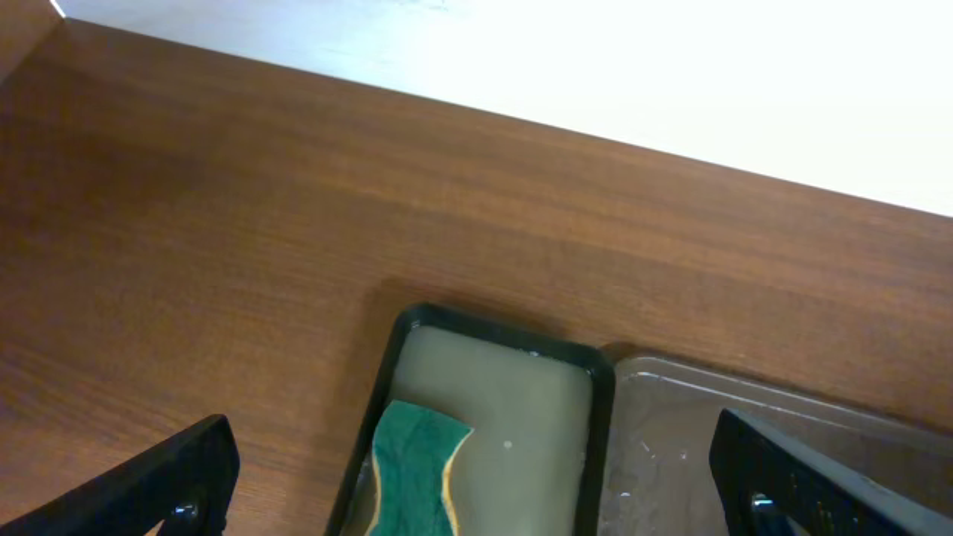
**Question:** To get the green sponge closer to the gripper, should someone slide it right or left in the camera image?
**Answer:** Right.

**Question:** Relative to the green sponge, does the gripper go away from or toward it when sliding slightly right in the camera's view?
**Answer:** Away from.

